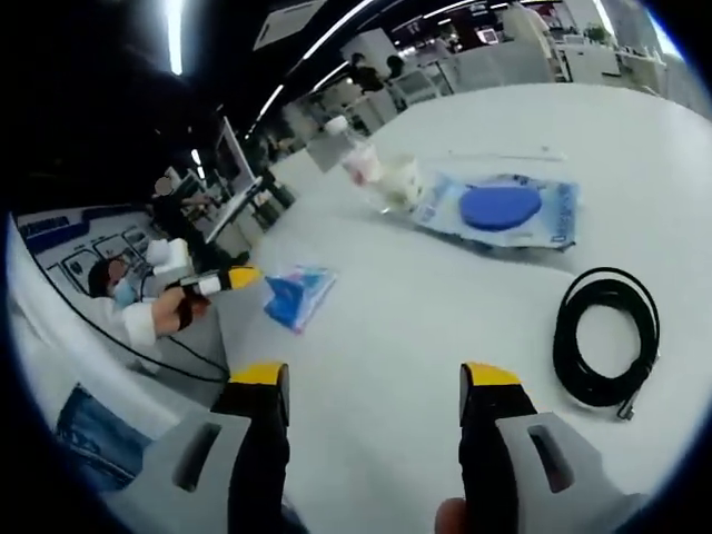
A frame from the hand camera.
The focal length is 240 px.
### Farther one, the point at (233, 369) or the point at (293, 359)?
The point at (233, 369)

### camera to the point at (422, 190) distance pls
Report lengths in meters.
0.319 m

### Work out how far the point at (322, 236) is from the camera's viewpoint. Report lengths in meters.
0.470 m

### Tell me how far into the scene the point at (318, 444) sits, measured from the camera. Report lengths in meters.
0.179 m

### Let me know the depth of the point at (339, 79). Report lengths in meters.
4.005 m

